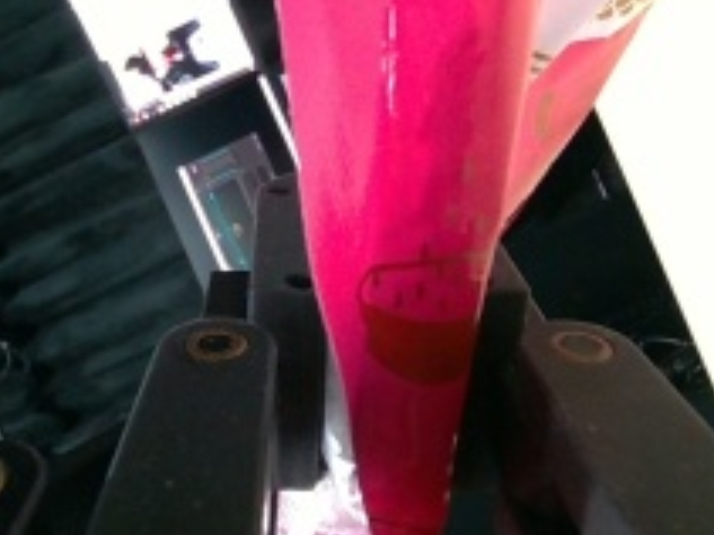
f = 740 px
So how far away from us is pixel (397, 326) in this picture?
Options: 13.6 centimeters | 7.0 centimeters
7.0 centimeters
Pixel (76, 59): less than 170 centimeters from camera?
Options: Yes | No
No
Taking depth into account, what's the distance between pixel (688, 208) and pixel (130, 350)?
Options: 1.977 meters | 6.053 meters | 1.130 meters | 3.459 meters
3.459 meters
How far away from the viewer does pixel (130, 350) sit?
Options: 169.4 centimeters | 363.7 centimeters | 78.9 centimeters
363.7 centimeters
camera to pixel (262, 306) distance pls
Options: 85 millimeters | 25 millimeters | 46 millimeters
85 millimeters
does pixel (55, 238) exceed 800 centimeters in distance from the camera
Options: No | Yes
No
